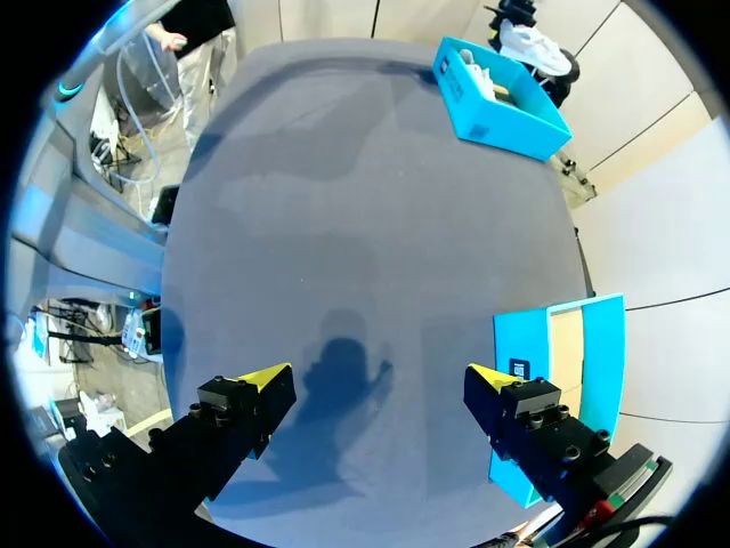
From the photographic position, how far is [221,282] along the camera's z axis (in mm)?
353

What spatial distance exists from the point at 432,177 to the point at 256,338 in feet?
1.449

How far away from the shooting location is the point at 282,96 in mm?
443

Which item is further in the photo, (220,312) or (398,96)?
(398,96)

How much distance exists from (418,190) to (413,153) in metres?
0.094

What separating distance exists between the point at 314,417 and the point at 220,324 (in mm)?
221

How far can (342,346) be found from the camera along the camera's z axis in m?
0.365

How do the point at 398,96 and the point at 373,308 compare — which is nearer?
the point at 373,308

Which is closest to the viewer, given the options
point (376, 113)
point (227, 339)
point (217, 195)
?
point (227, 339)

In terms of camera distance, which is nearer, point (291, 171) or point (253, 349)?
point (253, 349)

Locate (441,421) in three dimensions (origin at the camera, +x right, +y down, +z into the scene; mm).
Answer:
(109, 248, 362)

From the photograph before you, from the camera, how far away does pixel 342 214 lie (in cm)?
40.4

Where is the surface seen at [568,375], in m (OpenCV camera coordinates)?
(0.448, 0.223, 0.408)

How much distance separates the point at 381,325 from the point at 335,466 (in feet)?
0.885

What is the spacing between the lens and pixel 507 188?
0.470 m

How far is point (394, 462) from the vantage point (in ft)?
1.107

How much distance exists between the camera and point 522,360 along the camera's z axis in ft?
1.043

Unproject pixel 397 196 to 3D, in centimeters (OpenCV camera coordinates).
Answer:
(3.2, -15.5, 42.4)

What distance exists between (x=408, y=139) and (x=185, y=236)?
509 millimetres

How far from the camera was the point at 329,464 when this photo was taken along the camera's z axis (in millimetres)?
322

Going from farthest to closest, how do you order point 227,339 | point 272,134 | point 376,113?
point 376,113
point 272,134
point 227,339

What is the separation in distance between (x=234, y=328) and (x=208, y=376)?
0.360ft

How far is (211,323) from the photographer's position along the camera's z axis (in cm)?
33.8
